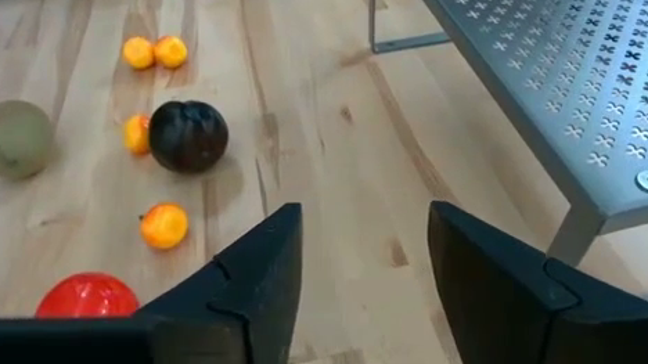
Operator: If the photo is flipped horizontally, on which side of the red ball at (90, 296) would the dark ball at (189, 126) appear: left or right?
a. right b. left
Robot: b. left
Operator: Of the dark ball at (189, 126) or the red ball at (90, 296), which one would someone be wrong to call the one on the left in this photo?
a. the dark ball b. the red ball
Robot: a. the dark ball
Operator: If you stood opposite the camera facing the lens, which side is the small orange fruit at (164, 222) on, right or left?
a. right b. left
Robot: a. right
